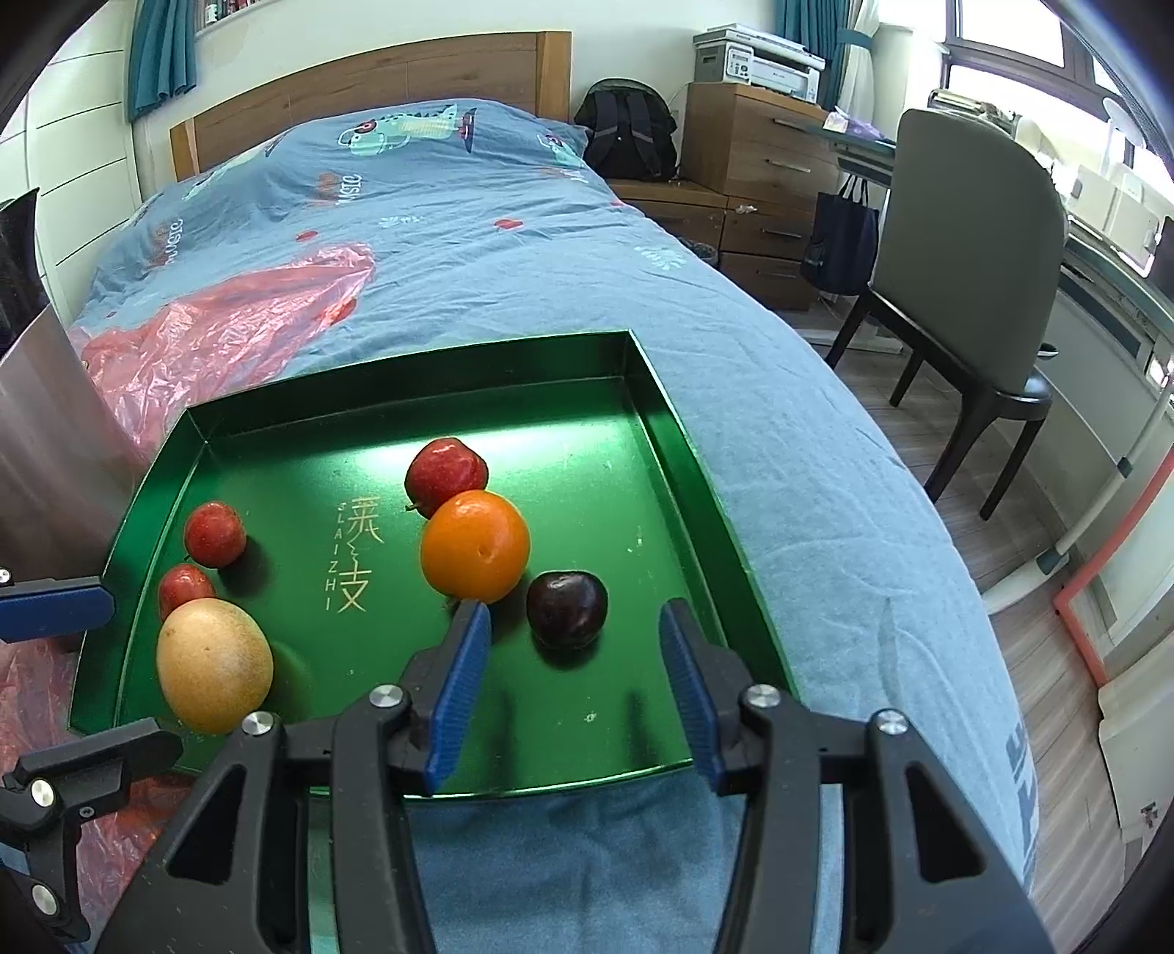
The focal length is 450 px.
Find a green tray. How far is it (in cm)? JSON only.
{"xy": [572, 422], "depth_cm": 23.7}
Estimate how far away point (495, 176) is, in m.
0.817
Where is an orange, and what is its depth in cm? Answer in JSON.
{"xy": [475, 548], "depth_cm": 14.6}
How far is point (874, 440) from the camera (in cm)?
24.9
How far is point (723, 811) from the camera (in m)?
0.112
